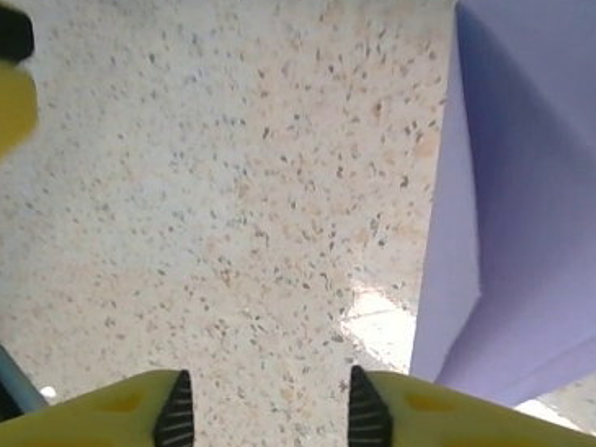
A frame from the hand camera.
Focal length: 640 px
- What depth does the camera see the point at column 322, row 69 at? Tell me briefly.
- Maybe 218 mm.
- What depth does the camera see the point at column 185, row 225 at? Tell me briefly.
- Maybe 265 mm.
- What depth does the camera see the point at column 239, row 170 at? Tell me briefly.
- Maybe 245 mm.
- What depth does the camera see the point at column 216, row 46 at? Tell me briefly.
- Maybe 248 mm.
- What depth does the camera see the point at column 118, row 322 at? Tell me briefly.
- Maybe 297 mm.
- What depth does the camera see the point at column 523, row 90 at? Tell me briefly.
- Maybe 178 mm.
